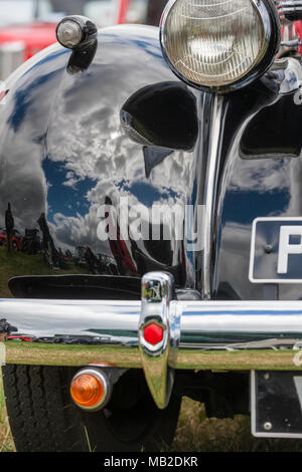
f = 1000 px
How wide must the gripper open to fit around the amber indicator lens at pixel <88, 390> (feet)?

0.2

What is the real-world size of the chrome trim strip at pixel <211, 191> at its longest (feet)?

1.3

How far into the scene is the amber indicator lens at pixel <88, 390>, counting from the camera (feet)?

6.0

